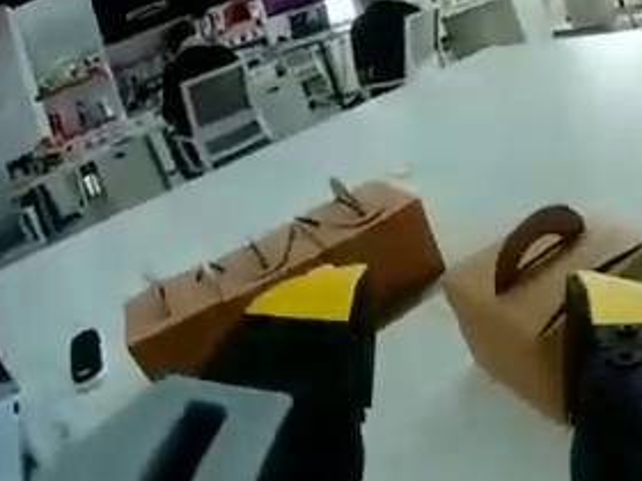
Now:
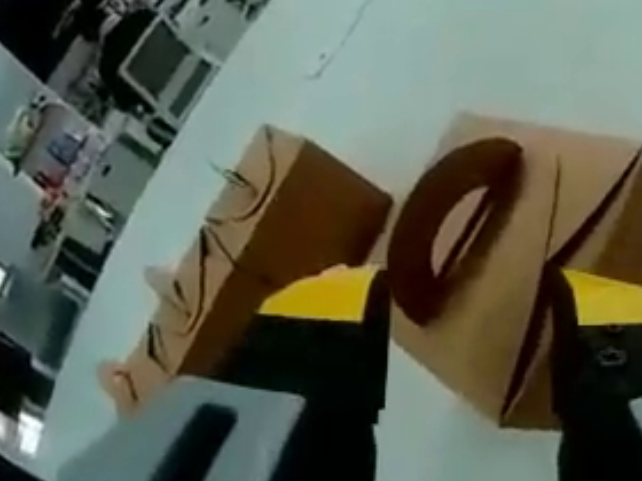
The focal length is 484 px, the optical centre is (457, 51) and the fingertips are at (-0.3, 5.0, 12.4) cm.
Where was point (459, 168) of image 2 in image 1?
[546, 220]
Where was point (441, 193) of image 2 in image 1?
[532, 230]
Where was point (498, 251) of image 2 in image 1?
[556, 273]
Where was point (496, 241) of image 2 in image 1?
[556, 267]
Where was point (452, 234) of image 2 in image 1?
[531, 255]
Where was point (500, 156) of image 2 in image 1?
[572, 223]
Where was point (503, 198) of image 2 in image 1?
[566, 246]
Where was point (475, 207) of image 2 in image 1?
[549, 245]
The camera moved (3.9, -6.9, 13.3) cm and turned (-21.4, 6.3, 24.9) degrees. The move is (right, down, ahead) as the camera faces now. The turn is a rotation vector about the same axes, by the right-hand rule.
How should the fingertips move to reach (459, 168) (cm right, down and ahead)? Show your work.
In image 1: (546, 220)
Lens distortion: small
With the camera's turn undone = (546, 220) rotated by (21.4, -6.3, -24.9) degrees = (511, -1)
Shift in y = -1 − 168 = -169 px
Pixels from centre = -1 − 51 = -52 px
Depth = (focal length × move down − pixels from centre × move ahead) ÷ shift = (484 × (-6.9) − (-52) × 13.3) ÷ (-169) = (-3339.6 − (-691.6)) ÷ (-169) = -2648 ÷ (-169) = 15.7 cm
Right of the camera = (x − centre x) × depth ÷ focal length = (459 − 457) × 15.7 ÷ 484 = 0.1 cm
Down from the camera = (y − centre y) × depth ÷ focal length = (168 − 51) × 15.7 ÷ 484 = 3.8 cm
From the fingertips = (right, down, depth) − fingertips = (0.1, 3.8, 15.7) − (-0.3, 5.0, 12.4) = (0.4, -1.2, 3.3) cm
Is that point where the fingertips would close? no
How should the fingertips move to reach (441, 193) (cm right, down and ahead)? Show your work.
In image 1: (532, 230)
Lens distortion: small
With the camera's turn undone = (532, 230) rotated by (21.4, -6.3, -24.9) degrees = (503, 12)
Shift in y = 12 − 193 = -181 px
Pixels from centre = 12 − 51 = -39 px
Depth = (focal length × move down − pixels from centre × move ahead) ÷ shift = (484 × (-6.9) − (-39) × 13.3) ÷ (-181) = (-3339.6 − (-518.7)) ÷ (-181) = -2820.9 ÷ (-181) = 15.6 cm
Right of the camera = (x − centre x) × depth ÷ focal length = (441 − 457) × 15.6 ÷ 484 = -0.5 cm
Down from the camera = (y − centre y) × depth ÷ focal length = (193 − 51) × 15.6 ÷ 484 = 4.6 cm
From the fingertips = (right, down, depth) − fingertips = (-0.5, 4.6, 15.6) − (-0.3, 5.0, 12.4) = (-0.2, -0.4, 3.2) cm
Is that point where the fingertips would close? no
